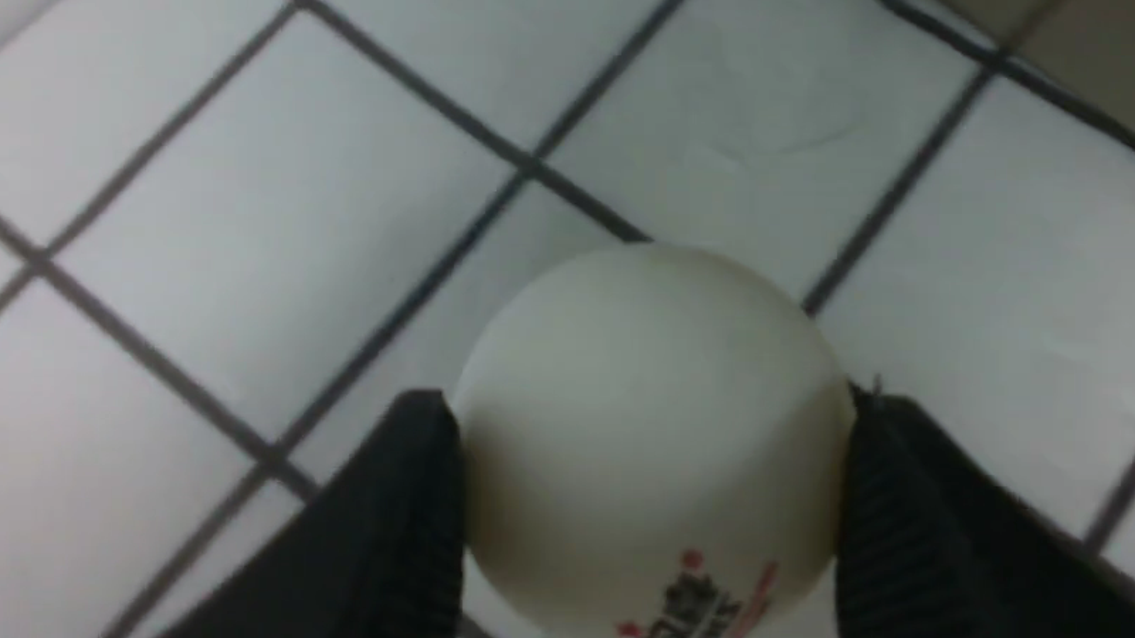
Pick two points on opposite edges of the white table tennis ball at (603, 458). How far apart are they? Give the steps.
Physical size: about 3.4 cm
Opposite edges: (469, 473), (846, 432)
Size in pixels = sqrt((846 - 469)^2 + (473 - 432)^2) = 379 px
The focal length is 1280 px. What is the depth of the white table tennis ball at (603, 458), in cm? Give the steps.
Depth = focal length * physical size / size in pixels = 1280 * 3.4 / 379 = 11.5 cm
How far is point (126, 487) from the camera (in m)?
0.150
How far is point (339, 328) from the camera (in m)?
0.156
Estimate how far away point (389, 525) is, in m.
0.091
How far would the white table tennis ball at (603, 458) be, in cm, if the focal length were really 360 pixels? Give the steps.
Depth = focal length * physical size / size in pixels = 360 * 3.4 / 379 = 3.2 cm
